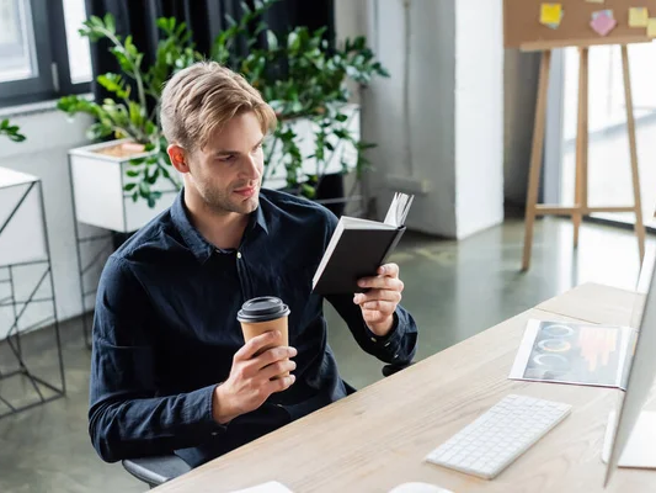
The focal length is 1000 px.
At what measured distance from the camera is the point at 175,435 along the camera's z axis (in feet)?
5.72

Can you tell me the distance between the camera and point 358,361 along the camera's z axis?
368 centimetres

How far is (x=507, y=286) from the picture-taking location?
14.3ft

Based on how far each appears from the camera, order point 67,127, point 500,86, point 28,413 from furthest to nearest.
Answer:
point 500,86
point 67,127
point 28,413

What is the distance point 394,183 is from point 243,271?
133 inches

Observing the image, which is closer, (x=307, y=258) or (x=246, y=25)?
(x=307, y=258)

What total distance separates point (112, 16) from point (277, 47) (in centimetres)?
79

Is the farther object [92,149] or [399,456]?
[92,149]

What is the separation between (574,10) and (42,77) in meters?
2.22

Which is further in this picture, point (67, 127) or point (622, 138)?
point (622, 138)

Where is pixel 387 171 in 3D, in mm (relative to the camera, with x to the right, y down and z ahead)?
(311, -392, 5272)

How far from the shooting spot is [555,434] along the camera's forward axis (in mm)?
1613

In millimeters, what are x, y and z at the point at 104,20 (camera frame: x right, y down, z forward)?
(-890, -897, 3986)

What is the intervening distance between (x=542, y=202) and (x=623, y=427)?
4.38 meters

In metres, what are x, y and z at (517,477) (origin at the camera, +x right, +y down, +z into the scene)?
(0.28, 0.34, 1.48)

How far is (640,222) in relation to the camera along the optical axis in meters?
4.38

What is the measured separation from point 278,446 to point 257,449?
0.03 meters

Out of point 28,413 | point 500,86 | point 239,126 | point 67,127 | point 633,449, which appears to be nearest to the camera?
point 633,449

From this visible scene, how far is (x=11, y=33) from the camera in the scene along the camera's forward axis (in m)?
4.05

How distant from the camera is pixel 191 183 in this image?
6.35 feet

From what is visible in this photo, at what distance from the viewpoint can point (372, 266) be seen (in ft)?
5.79

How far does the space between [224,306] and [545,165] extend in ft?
12.4

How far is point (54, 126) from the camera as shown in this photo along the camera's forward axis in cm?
405
